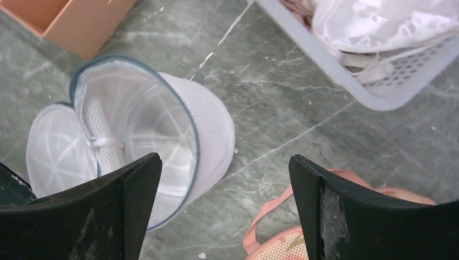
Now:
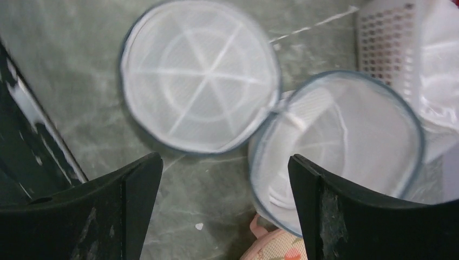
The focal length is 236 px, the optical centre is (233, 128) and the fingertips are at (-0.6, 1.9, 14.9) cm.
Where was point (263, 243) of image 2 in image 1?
[252, 258]
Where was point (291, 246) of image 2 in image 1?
[286, 253]
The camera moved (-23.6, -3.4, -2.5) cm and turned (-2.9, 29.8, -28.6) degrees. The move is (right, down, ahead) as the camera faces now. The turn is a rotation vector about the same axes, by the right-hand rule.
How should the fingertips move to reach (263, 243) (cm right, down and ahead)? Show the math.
Same point in image 1: (252, 258)
Lens distortion: small
With the camera's turn undone = (252, 258) rotated by (2.9, -29.8, 28.6) degrees = (53, 223)
Shift in x = 53 - 263 = -210 px
Pixels from centre = 53 - 233 = -180 px
Depth = (focal length · move right - pixels from centre · move ahead) / shift = (236 · (-23.6) - (-180) · (-2.5)) / (-210) = (-5569.6 - 450) / (-210) = -6019.6 / (-210) = 28.7 cm
Right of the camera = (x - centre x) · depth / focal length = (263 - 233) · 28.7 / 236 = 3.6 cm
Down from the camera = (y - centre y) · depth / focal length = (243 - 128) · 28.7 / 236 = 14.0 cm
From the fingertips = (right, down, depth) - fingertips = (3.6, 14.0, 28.7) - (-0.6, 1.9, 14.9) = (4.2, 12.1, 13.8) cm
Would closing now pinch that exact spot? no
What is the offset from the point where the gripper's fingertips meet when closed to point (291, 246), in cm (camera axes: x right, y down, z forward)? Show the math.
Same point in image 1: (286, 253)
Lens distortion: small
With the camera's turn undone = (286, 253) rotated by (2.9, -29.8, 28.6) degrees = (96, 227)
Shift in x = 96 - 291 = -195 px
Pixels from centre = 96 - 233 = -137 px
Depth = (focal length · move right - pixels from centre · move ahead) / shift = (236 · (-23.6) - (-137) · (-2.5)) / (-195) = (-5569.6 - 342.5) / (-195) = -5912.1 / (-195) = 30.3 cm
Right of the camera ≈ 7.5 cm
Down from the camera ≈ 15.3 cm
From the fingertips = (right, down, depth) - fingertips = (7.5, 15.3, 30.3) - (-0.6, 1.9, 14.9) = (8.1, 13.4, 15.4) cm
Would closing now pinch that exact spot? no
